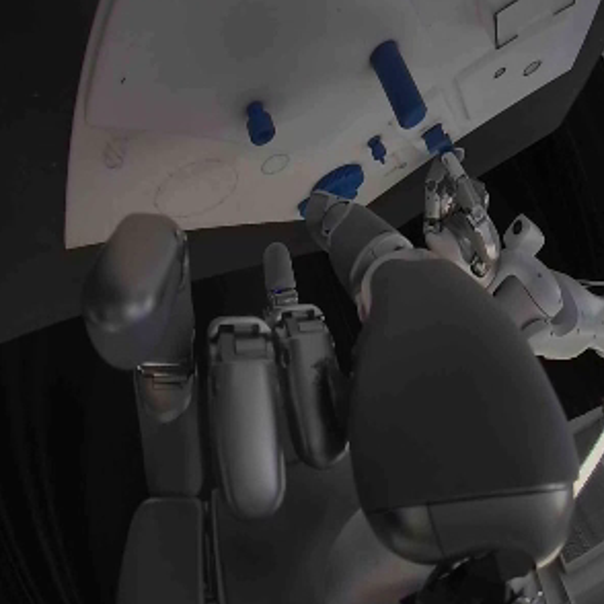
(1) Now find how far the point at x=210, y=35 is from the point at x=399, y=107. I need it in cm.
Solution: About 8.9 cm.
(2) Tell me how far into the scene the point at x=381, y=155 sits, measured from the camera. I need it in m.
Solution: About 0.236 m.
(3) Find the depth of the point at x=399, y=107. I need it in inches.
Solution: About 4.5 in.
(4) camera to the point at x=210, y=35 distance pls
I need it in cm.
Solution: About 8.1 cm.
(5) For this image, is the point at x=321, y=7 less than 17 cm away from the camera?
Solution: Yes.
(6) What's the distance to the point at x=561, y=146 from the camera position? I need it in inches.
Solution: About 31.4 in.
